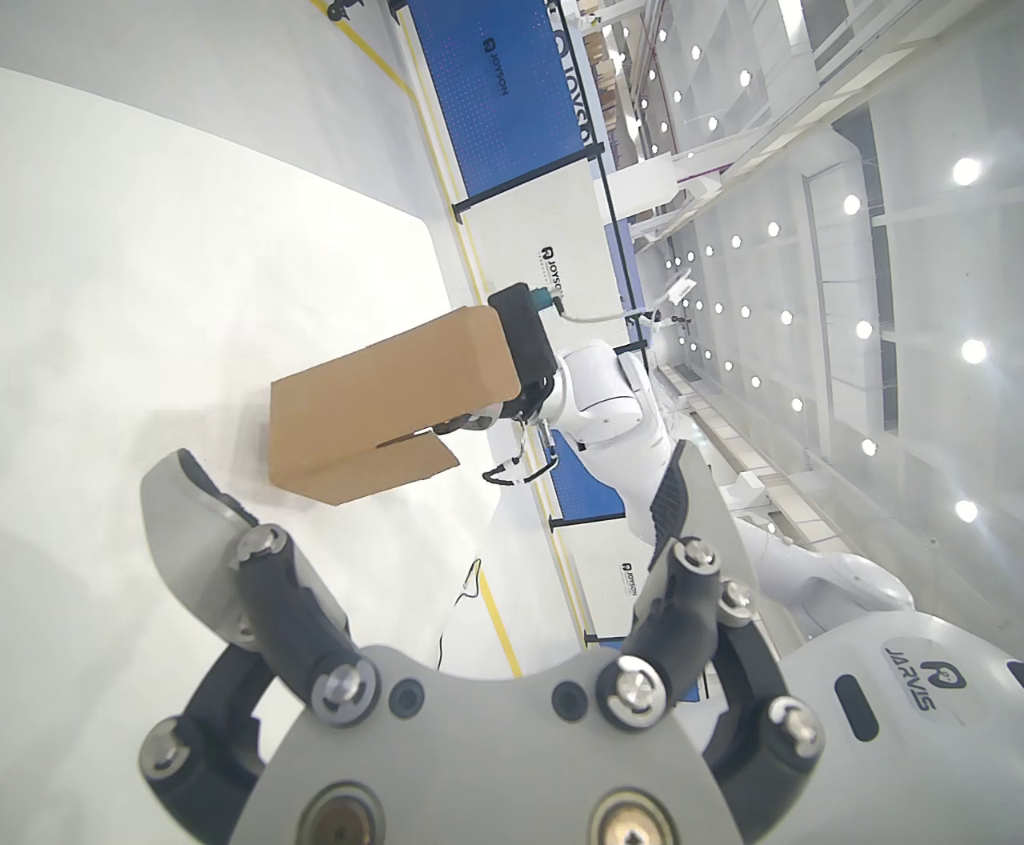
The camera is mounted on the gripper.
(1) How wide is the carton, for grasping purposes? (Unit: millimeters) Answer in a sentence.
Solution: The real width of the carton is roughly 114 millimetres.
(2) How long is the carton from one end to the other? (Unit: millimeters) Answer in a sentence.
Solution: Lengthwise, the carton comes in at around 188 millimetres.
